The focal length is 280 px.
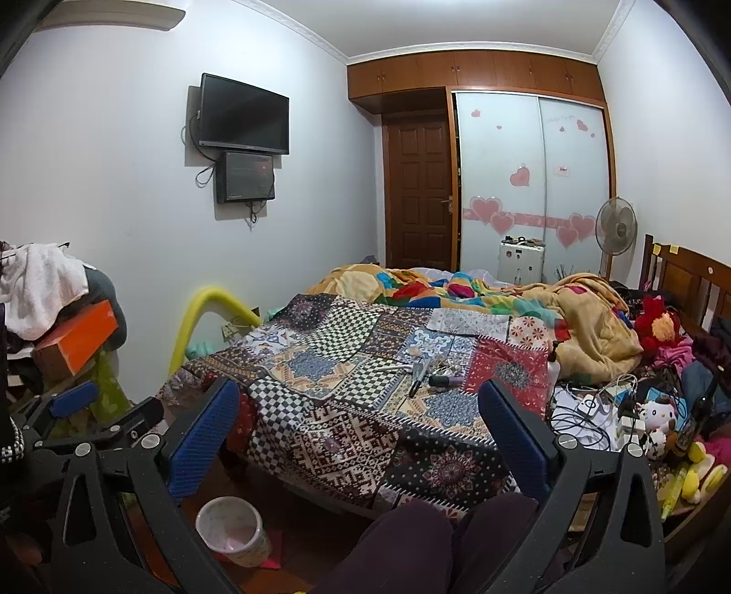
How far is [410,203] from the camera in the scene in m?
3.051

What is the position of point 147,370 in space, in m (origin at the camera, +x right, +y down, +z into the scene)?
(-1.005, 0.327, 1.054)

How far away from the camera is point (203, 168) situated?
120.6 centimetres

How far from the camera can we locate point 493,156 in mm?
1995

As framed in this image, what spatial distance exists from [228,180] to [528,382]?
156.5cm

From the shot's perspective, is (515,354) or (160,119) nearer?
(515,354)

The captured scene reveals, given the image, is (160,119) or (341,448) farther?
(160,119)

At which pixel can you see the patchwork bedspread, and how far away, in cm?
(366, 389), 64.4 cm

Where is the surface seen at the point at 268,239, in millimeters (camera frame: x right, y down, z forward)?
(-578, -413, 1753)

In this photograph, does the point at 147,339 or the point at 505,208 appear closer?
the point at 147,339

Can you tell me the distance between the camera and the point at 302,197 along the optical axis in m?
2.008

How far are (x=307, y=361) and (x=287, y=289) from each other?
4.320 ft

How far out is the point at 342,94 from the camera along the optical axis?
7.322 feet

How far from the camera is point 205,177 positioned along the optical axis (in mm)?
1229

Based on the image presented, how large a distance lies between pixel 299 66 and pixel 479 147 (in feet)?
5.442

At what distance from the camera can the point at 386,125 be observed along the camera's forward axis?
2860 millimetres

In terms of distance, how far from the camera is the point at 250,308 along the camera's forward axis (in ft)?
5.551

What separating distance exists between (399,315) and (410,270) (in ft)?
2.251
